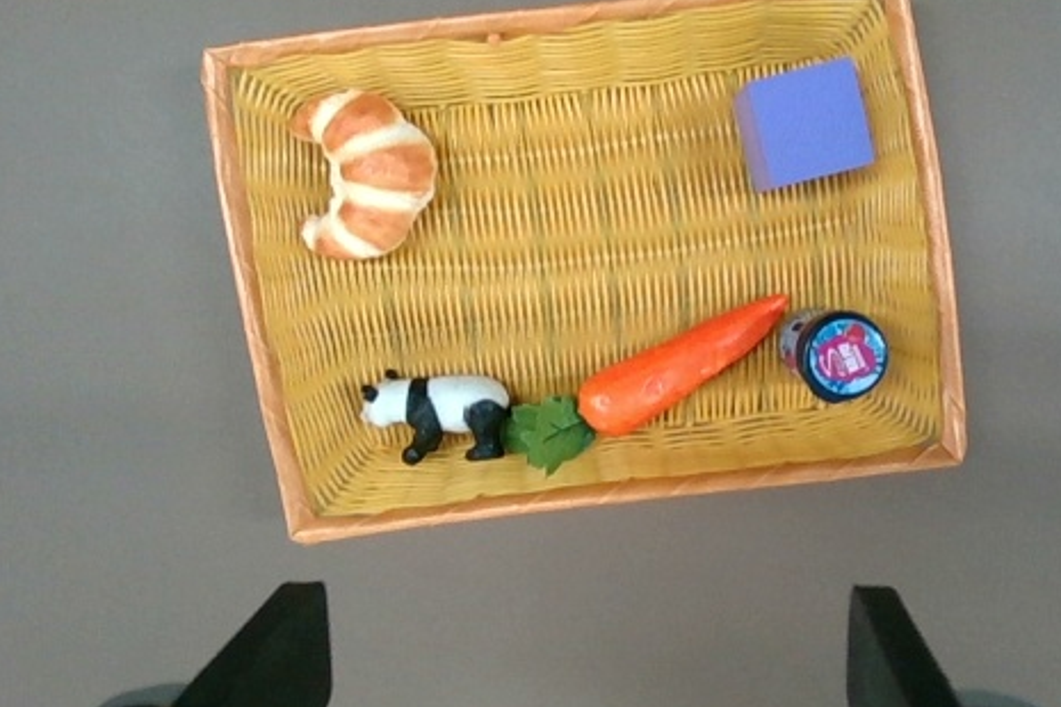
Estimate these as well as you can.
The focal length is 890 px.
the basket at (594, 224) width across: 284 mm
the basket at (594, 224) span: 401 mm
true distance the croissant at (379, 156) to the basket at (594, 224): 134 mm
